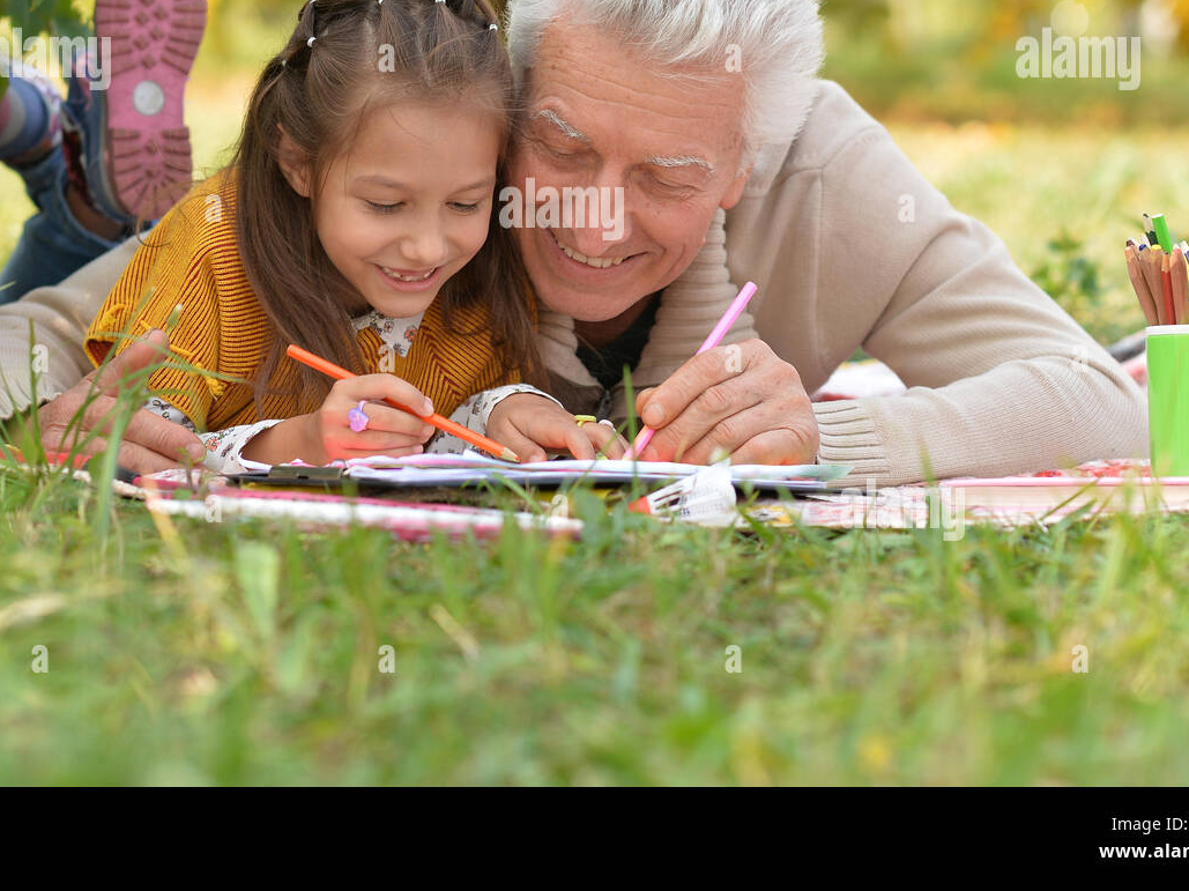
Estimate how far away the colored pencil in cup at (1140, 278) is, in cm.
258.8
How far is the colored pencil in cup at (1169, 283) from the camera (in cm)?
255.1
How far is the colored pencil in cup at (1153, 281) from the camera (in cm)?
256.6
